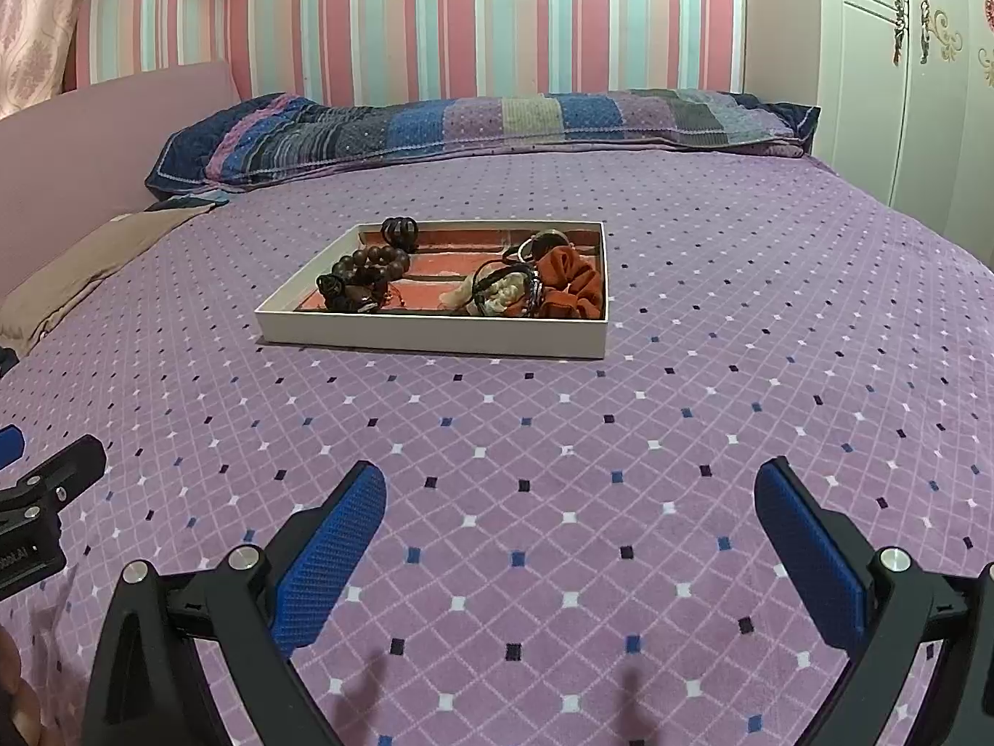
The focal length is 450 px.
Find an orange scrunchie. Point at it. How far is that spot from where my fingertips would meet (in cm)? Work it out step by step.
Where the fingertips would meet: pixel (568, 463), depth ≈ 12.9 cm
Orange scrunchie: pixel (571, 284), depth ≈ 40.3 cm
Ahead = object depth − fingertip depth = 40.3 − 12.9 = 27.4 cm
Right of the fingertips ≈ 0.5 cm
Down from the fingertips ≈ -8.6 cm
Straight-line distance = √(ahead² + right² + down²) = √(27.4² + 0.5² + (-8.6)²) = 28.7 cm
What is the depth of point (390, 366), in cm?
34.5
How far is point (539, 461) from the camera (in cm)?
26.2
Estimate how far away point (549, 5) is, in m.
1.431
